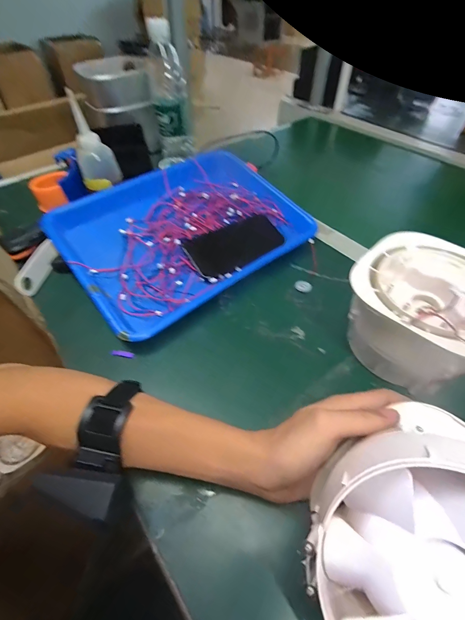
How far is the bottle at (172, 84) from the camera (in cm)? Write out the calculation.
Edges: (160, 17), (176, 163)
Physical size ~ 28.1 cm
Size in pixels = sqrt((176 - 160)**2 + (163 - 17)**2) = 147 px
Focal length ~ 300 px
Depth = focal length * physical size / size in pixels = 300 * 28.1 / 147 = 57.3 cm
